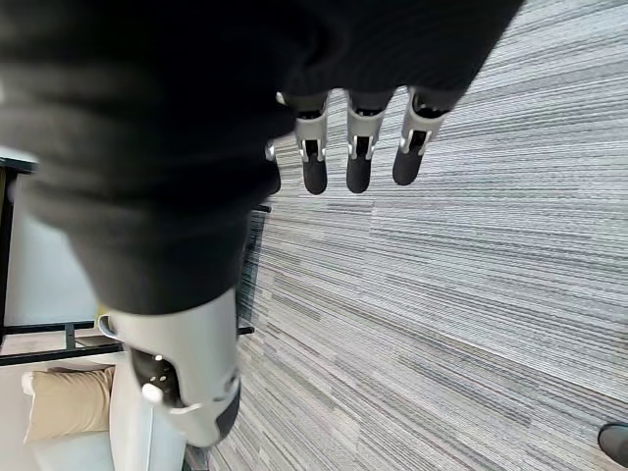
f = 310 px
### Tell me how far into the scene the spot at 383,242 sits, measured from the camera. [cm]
82 cm.

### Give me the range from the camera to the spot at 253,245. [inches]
53 in.

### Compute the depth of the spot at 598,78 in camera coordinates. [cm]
51 cm.

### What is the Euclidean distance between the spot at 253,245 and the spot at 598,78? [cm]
113 cm.

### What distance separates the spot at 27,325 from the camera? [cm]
103 cm.

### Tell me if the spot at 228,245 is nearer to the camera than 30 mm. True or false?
False.

